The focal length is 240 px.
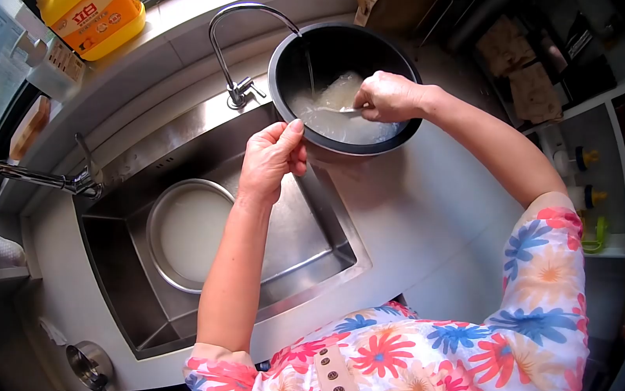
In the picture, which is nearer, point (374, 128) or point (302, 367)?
point (302, 367)

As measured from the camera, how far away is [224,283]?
0.828 ft

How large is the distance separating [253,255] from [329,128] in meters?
0.231

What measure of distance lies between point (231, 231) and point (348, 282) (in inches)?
10.23

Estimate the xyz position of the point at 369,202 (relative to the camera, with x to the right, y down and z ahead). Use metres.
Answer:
(0.108, 0.012, 0.450)

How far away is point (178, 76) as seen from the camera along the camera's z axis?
0.403 m

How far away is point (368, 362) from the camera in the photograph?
208 mm

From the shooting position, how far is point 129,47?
0.900 ft

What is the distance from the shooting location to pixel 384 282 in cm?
43.6

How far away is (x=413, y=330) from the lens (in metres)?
0.218

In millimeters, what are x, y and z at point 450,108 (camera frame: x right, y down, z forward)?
(157, -99, 228)

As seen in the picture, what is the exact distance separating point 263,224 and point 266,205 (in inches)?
0.89

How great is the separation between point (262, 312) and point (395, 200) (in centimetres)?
33.4

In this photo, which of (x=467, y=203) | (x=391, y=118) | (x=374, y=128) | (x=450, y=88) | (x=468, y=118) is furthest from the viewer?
(x=450, y=88)

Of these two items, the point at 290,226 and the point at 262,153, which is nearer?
the point at 262,153

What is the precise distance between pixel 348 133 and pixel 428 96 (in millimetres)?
170

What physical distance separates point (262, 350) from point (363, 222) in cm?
31.6

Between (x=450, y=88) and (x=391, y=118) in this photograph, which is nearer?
(x=391, y=118)

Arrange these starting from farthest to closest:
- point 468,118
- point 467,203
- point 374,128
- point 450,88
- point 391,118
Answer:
point 450,88 → point 467,203 → point 374,128 → point 391,118 → point 468,118

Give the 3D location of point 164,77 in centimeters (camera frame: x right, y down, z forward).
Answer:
(-29.5, -24.1, 37.7)

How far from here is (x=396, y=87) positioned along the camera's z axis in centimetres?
25.9

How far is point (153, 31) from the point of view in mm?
277

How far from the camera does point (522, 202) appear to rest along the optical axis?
200mm
